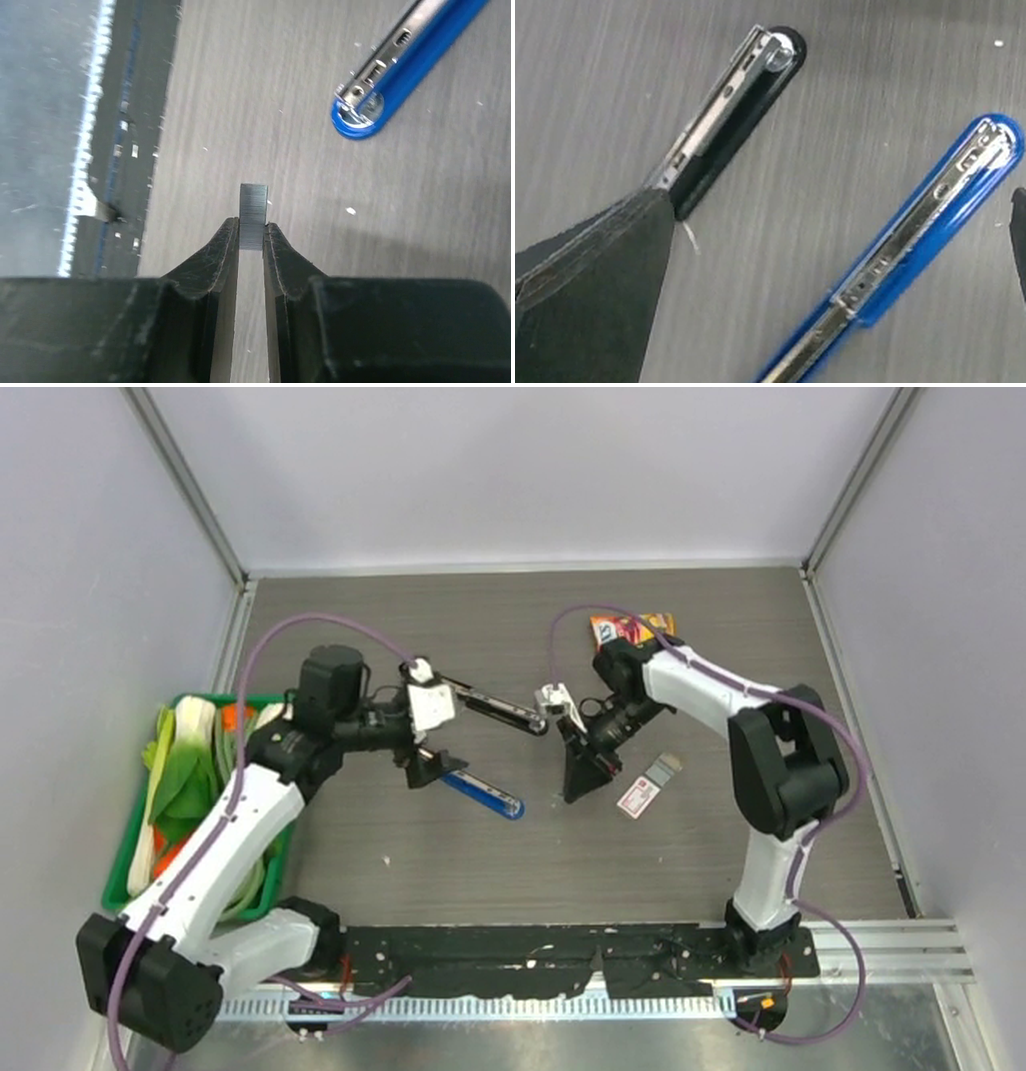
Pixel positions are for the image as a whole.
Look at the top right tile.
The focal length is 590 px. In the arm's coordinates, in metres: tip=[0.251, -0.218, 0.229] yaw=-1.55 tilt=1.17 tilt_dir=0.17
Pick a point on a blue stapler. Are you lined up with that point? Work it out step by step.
Blue stapler: at (874, 286)
Spot straight below the gripper: (957, 255)
Gap right in the picture ≈ -0.043 m
Gap up in the picture ≈ -0.018 m
Picture right, in the arm's axes = (cos(yaw), sin(yaw)) = (cos(-1.55), sin(-1.55)) = (0.021, -1.000)
Picture up, in the arm's axes = (-sin(yaw), cos(yaw)) = (1.000, 0.021)
Move = gap right × picture right + gap up × picture up = -0.043 × (0.021, -1.000) + (-0.018) × (1.000, 0.021) = (-0.019, 0.043) m
New position = tip + move = (0.251, -0.218) + (-0.019, 0.043) = (0.232, -0.175) m
Distance to move = √((-0.019)² + 0.043²) = 0.047 m
Lined up (within 0.02 m)? 0.047 ≥ 0.02, so no
